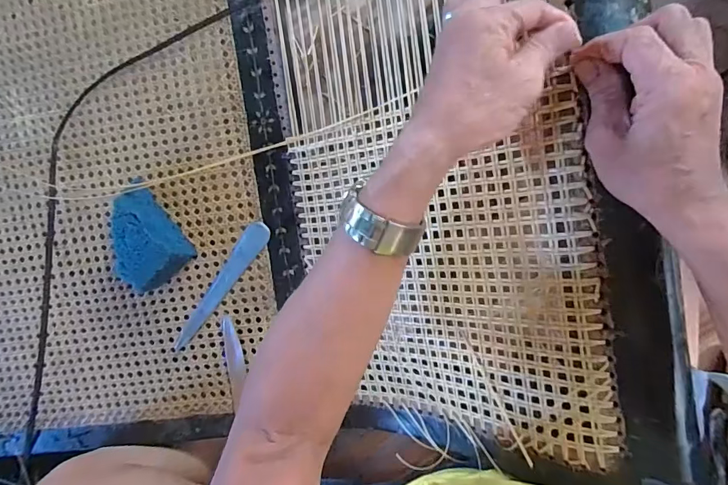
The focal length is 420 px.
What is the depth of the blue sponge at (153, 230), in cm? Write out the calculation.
Edge pixels: (113, 199), (174, 276)
Actual size across the view: about 11.5 cm
Size in the image = sqrt((174 - 113)^2 + (276 - 199)^2) = 98 px
Distance = focal length * actual size / size in the image = 420 * 11.5 / 98 = 49.3 cm
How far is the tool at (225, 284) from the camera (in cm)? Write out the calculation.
Edge pixels: (265, 224), (180, 351)
Actual size across the view: about 18.7 cm
Size in the image = sqrt((265 - 180)^2 + (351 - 224)^2) = 153 px
Distance = focal length * actual size / size in the image = 420 * 18.7 / 153 = 51.3 cm
